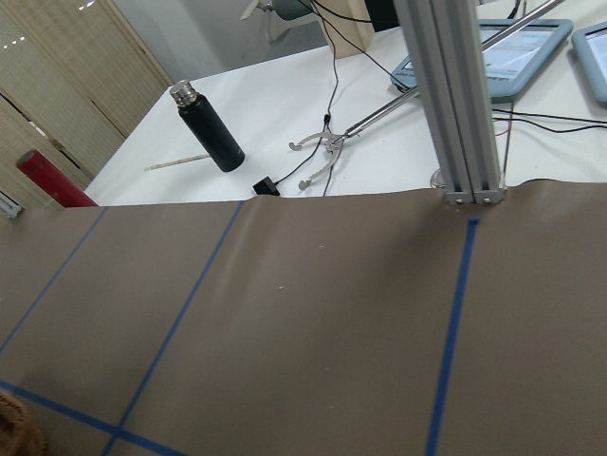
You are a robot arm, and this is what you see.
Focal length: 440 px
The depth at the point at <35, 141> is 1670 mm.
Seen from the camera, of the point at <472, 41> and the point at <70, 435> the further one is the point at <70, 435>.
The direct distance between the point at <290, 137> and the point at <35, 141> works out to 1183 mm.
The point at <290, 137> lies at roughly 1042 mm from the camera.
The additional distance from the camera to the point at <29, 323>, beyond the point at <171, 325>, is 167 mm.
The point at <70, 435> lies at a distance from the point at <29, 323> of about 315 mm.
The point at <471, 294> sits 486 mm from the camera.
